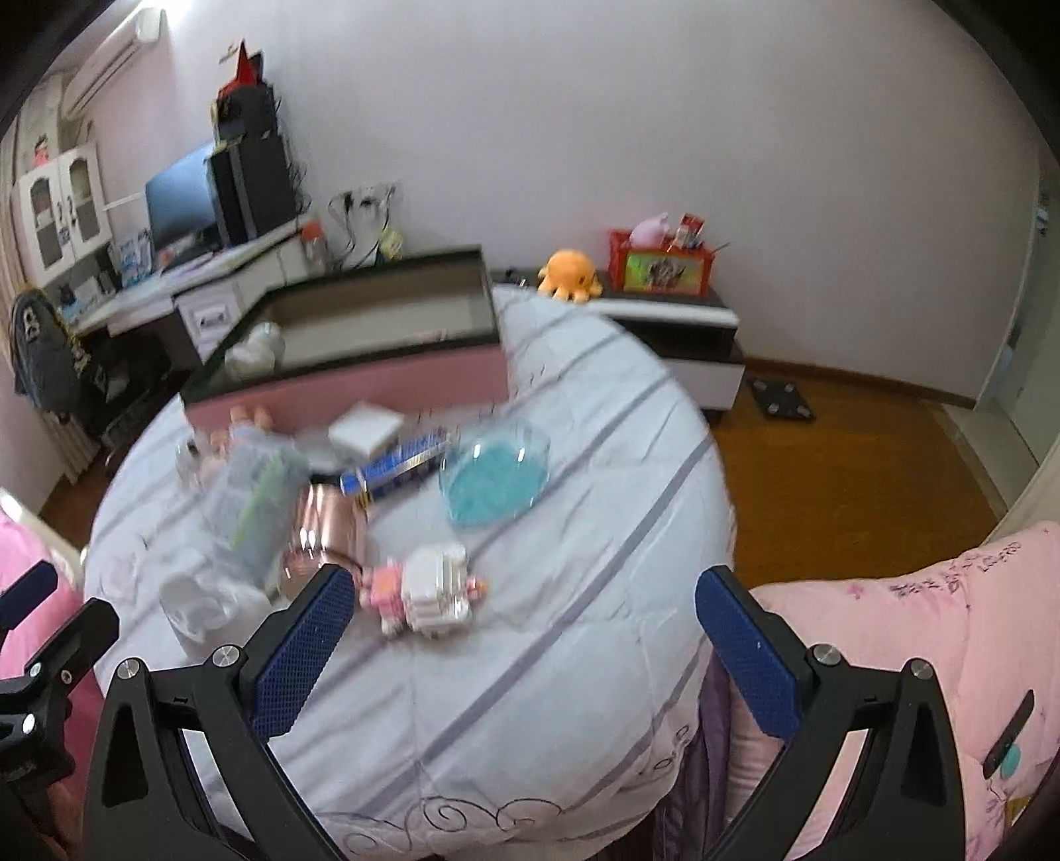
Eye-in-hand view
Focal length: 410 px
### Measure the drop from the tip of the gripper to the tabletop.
69 millimetres

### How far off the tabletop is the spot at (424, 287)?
16 millimetres

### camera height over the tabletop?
185 millimetres

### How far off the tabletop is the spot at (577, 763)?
0 millimetres

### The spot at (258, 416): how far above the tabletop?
27 millimetres

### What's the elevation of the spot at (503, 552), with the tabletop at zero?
0 millimetres

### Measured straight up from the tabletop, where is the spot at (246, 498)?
32 millimetres

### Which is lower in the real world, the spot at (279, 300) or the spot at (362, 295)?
The spot at (362, 295)

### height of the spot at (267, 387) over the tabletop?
43 millimetres

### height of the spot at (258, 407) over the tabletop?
27 millimetres

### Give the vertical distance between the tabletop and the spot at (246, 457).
38 millimetres

